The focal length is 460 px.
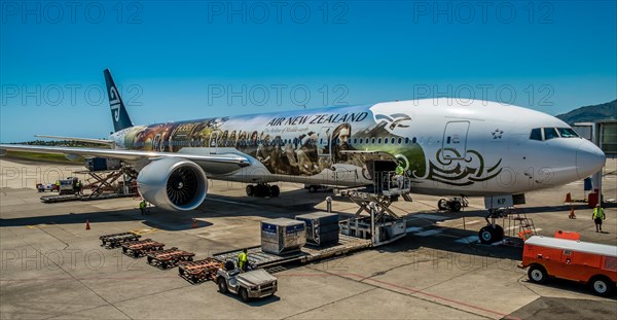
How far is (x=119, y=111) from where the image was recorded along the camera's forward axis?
135 feet

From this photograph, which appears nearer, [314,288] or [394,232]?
[314,288]

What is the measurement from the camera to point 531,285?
11.7 metres

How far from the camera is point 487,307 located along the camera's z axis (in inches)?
400

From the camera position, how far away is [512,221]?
20750mm

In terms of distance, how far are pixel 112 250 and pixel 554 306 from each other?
1369cm

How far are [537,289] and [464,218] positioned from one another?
10.4 meters

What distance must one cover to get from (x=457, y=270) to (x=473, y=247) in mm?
3062

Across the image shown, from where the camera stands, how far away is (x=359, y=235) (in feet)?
54.6

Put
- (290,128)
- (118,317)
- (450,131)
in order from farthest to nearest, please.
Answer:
(290,128)
(450,131)
(118,317)

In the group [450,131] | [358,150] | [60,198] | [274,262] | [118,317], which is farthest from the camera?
[60,198]

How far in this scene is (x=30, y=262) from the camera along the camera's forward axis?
14.6 meters

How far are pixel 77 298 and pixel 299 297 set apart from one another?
211 inches

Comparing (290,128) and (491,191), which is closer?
(491,191)

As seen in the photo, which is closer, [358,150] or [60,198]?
[358,150]

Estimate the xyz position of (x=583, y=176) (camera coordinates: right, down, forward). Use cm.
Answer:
(831, 50, 1396)

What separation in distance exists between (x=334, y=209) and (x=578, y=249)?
47.1 feet

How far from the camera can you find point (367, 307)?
33.7ft

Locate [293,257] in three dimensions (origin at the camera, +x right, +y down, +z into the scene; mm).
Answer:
(-444, 2907, 13758)

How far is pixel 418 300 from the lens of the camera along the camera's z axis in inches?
418

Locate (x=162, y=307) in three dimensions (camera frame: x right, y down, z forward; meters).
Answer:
(-3.30, 3.34, 10.49)

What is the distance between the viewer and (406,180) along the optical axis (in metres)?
17.0

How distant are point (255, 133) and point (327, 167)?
6.52m
